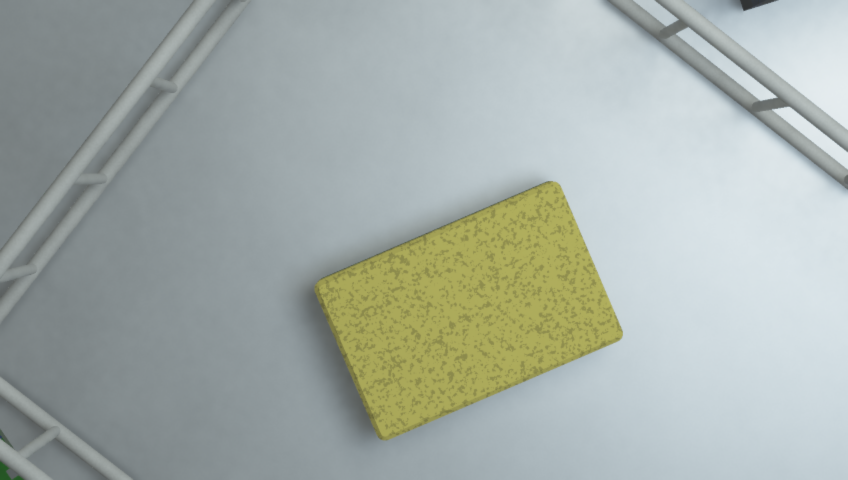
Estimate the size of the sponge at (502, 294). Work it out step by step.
Real span ~ 11.1 cm
Endpoints: (346, 362), (590, 257)
Apparent span = sqrt((590 - 346)**2 + (362 - 257)**2) = 266 px
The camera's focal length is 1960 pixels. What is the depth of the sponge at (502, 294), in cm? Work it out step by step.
Depth = focal length * real span / apparent span = 1960 * 11.1 / 266 = 81.8 cm
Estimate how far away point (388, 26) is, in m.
0.84
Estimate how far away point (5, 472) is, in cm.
173.0
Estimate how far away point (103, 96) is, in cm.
84.0
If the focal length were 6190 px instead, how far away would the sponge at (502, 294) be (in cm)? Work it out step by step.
Depth = focal length * real span / apparent span = 6190 * 11.1 / 266 = 258.3 cm
